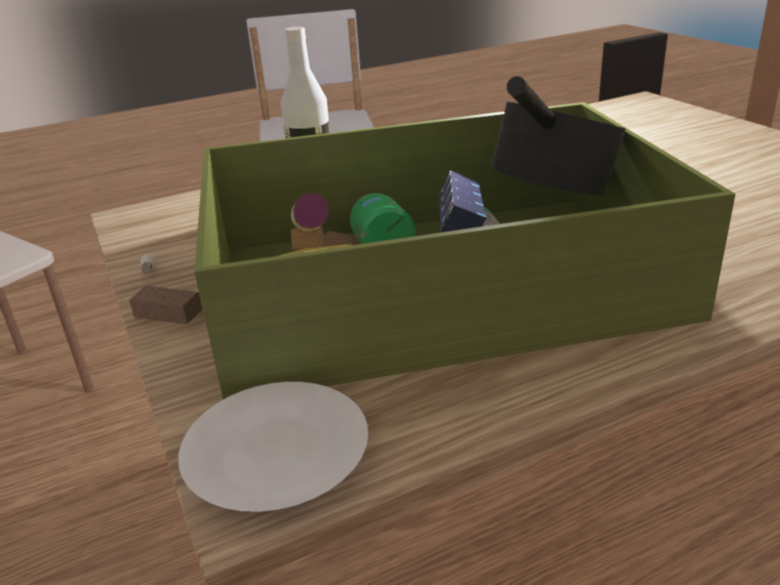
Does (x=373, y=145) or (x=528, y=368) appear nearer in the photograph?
(x=528, y=368)

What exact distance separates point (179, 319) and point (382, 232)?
0.30 meters

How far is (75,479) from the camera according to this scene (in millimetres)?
1854

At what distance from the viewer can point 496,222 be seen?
3.368ft

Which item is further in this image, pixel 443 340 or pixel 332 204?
pixel 332 204

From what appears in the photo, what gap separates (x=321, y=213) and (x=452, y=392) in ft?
1.02

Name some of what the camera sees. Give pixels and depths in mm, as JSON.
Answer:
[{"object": "pot", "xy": [554, 145], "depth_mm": 950}, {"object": "plate", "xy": [273, 446], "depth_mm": 740}]

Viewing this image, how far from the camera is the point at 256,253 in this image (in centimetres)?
113.1

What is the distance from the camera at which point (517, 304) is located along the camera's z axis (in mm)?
825

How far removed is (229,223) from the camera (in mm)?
1125

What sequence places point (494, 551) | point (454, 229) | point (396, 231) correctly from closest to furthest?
point (454, 229) < point (396, 231) < point (494, 551)

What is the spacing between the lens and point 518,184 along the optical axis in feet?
3.91

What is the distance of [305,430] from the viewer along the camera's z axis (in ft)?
2.49

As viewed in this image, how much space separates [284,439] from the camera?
0.75m

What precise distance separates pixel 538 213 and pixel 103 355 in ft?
5.52

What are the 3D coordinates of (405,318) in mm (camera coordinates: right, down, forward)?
(18, 29, 804)

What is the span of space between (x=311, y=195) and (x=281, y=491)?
16.38 inches

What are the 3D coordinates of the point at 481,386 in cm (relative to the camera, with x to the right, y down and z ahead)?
(10.3, 10.6, 81.1)
